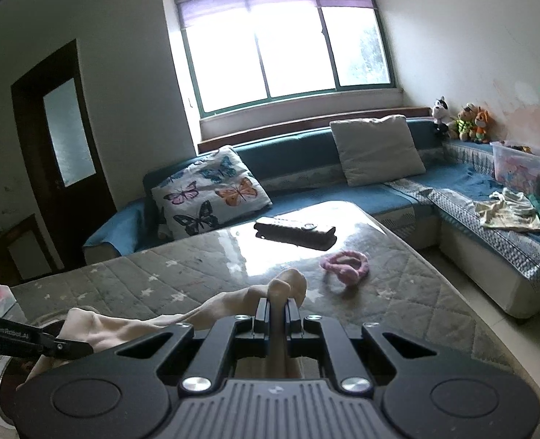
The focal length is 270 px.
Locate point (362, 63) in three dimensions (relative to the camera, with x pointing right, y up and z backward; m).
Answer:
(0.941, 1.649, -2.369)

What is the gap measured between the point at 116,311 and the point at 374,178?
5.432ft

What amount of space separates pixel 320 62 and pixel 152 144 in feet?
5.851

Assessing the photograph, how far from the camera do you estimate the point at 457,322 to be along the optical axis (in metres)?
0.209

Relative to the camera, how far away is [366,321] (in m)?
0.252

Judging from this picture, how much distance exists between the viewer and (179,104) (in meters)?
1.755

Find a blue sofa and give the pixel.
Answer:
[349, 198]

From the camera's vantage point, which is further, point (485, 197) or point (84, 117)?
point (84, 117)

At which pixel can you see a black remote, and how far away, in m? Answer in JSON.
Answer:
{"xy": [294, 233], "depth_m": 0.464}

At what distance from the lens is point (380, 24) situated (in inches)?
85.66

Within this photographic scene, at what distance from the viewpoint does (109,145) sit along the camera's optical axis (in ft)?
5.831

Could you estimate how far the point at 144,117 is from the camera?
1.748 metres

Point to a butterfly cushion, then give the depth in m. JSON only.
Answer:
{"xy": [210, 195], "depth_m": 1.518}

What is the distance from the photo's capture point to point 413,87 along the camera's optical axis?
6.985ft

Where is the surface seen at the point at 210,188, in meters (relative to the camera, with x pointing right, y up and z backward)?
(-0.343, 0.183, -1.544)

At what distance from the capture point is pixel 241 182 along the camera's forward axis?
1.582m

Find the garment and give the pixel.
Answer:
(239,302)

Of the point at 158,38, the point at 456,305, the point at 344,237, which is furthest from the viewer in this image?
the point at 158,38

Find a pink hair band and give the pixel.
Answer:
(345, 266)

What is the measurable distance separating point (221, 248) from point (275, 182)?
4.484 ft

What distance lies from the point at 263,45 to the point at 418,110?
5.180 feet
